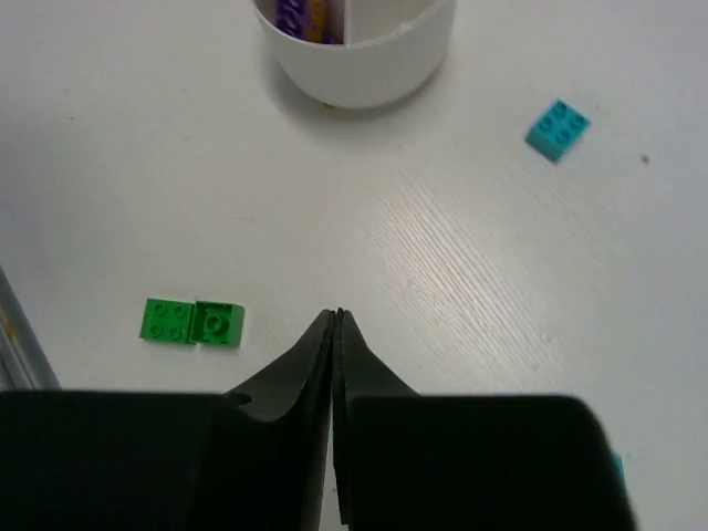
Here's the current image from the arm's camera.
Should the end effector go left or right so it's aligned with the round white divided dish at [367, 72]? Right
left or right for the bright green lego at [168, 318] Left
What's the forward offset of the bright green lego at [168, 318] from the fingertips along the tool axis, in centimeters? 10.1 centimeters
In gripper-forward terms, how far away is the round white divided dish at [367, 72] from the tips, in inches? 8.4 inches
